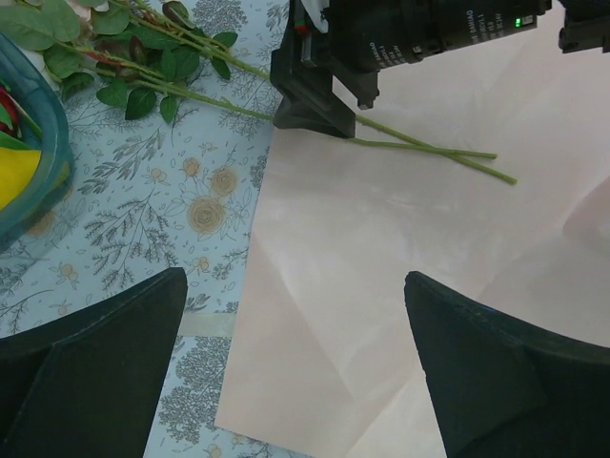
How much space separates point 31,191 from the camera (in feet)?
1.045

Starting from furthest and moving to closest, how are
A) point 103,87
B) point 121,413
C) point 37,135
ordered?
point 103,87, point 37,135, point 121,413

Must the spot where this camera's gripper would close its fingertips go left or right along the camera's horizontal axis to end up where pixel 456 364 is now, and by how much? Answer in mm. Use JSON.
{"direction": "right", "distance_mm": 45}

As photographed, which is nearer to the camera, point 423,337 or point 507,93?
point 423,337

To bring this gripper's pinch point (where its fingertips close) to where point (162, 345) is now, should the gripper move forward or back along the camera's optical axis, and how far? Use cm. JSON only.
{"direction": "back", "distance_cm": 2.5}

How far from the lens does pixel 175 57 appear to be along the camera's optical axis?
0.402m

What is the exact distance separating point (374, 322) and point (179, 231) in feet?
0.753

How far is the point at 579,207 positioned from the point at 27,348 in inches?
20.12

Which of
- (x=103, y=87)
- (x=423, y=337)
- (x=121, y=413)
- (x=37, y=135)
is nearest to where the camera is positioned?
(x=121, y=413)

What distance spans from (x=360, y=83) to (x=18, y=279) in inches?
15.52

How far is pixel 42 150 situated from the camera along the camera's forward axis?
0.321 m

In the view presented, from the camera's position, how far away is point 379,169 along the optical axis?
0.414 meters

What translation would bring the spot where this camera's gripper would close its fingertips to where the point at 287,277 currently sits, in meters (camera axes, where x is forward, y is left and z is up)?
(0.250, 0.009, -0.030)

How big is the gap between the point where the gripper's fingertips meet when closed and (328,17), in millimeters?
165

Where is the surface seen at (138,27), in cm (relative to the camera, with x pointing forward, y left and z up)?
(40.3, 17.3, 22.4)

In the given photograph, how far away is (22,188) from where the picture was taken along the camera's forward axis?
33.7cm

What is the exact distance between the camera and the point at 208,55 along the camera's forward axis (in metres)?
0.417

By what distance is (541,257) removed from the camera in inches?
16.20

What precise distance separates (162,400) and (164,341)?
1.006 feet

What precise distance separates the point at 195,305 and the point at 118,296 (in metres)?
0.296

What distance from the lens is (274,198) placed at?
407 mm

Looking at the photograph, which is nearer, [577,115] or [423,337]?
[423,337]

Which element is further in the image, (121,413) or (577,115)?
(577,115)

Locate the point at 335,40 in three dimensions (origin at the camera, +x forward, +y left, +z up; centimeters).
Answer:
(22.7, -2.4, 11.7)

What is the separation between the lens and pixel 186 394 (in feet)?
1.266

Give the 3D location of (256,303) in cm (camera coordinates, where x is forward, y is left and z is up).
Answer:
(39.6, 4.3, -7.5)

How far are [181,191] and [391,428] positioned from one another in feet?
1.102
